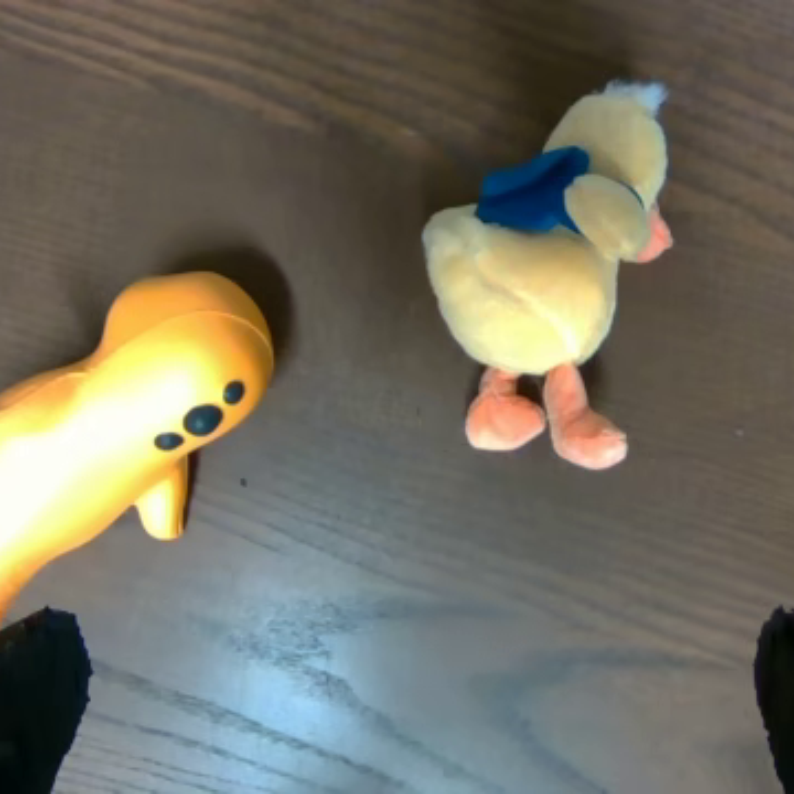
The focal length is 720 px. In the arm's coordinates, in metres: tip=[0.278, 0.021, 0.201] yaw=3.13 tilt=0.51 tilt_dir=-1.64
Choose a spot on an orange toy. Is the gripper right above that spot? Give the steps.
Orange toy: at (67, 451)
Going straight down, the gripper lands at: (394, 503)
Error right in the picture ≈ -0.111 m
Error up in the picture ≈ 0.022 m
Picture right, in the arm's axes = (cos(yaw), sin(yaw)) = (cos(3.13), sin(3.13)) = (-1.000, 0.012)
Picture up, in the arm's axes = (-sin(yaw), cos(yaw)) = (-0.012, -1.000)
Move = error right · picture right + error up · picture up = -0.111 · (-1.000, 0.012) + 0.022 · (-0.012, -1.000) = (0.111, -0.023) m
New position = tip + move = (0.278, 0.021) + (0.111, -0.023) = (0.389, -0.002) m
Distance to move = √(0.111² + (-0.023)²) = 0.113 m
Lined up (within 0.02 m)? 0.113 ≥ 0.02, so no
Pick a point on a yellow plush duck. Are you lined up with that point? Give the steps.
Yellow plush duck: at (528, 250)
Going straight down, the gripper lands at: (394, 503)
Error right in the picture ≈ 0.045 m
Error up in the picture ≈ 0.094 m
Picture right, in the arm's axes = (cos(yaw), sin(yaw)) = (cos(3.13), sin(3.13)) = (-1.000, 0.012)
Picture up, in the arm's axes = (-sin(yaw), cos(yaw)) = (-0.012, -1.000)
Move = error right · picture right + error up · picture up = 0.045 · (-1.000, 0.012) + 0.094 · (-0.012, -1.000) = (-0.046, -0.093) m
New position = tip + move = (0.278, 0.021) + (-0.046, -0.093) = (0.232, -0.072) m
Distance to move = √((-0.046)² + (-0.093)²) = 0.104 m
Lined up (within 0.02 m)? 0.104 ≥ 0.02, so no
